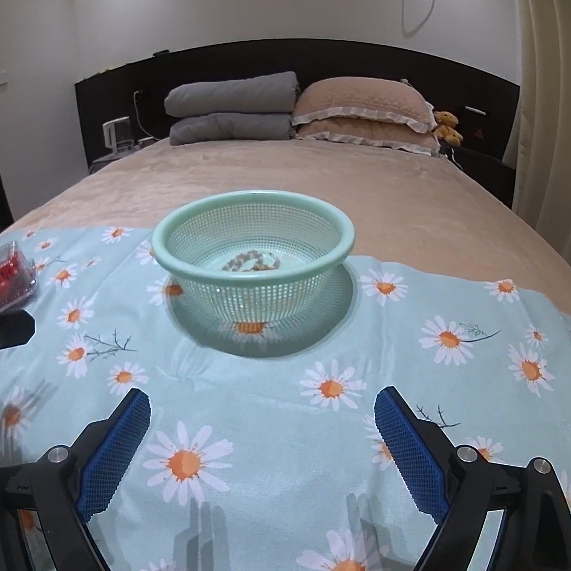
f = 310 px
**In terms of width, is the mint green perforated basket at (252, 256) larger than 30 centimetres?
Options: No | Yes**
No

**Relative to where the daisy-print cloth at (263, 498) is, is the mint green perforated basket at (252, 256) closer to the lens or farther from it?
Options: farther | closer**
farther

**Direction in the image for moving the daisy-print cloth at (263, 498) to the mint green perforated basket at (252, 256)? Answer up or down.
Options: up | down**
up

